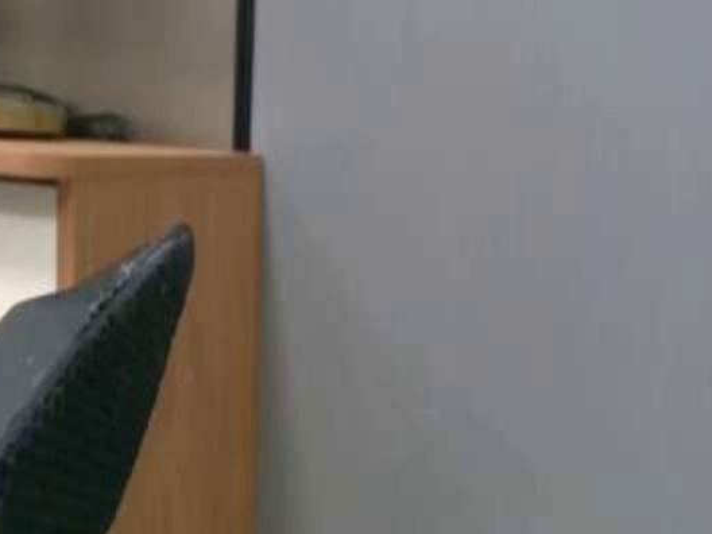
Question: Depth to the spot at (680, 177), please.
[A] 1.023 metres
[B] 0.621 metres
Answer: [B]

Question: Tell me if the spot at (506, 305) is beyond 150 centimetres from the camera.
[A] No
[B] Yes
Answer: [A]

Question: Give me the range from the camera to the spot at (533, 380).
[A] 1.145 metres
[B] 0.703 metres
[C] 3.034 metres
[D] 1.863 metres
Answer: [B]

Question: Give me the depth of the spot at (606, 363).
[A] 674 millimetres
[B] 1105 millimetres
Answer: [A]

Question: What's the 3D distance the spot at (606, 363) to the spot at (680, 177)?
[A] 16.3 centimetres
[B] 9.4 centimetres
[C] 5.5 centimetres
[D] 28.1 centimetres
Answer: [A]

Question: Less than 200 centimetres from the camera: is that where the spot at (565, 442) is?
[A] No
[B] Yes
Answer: [B]

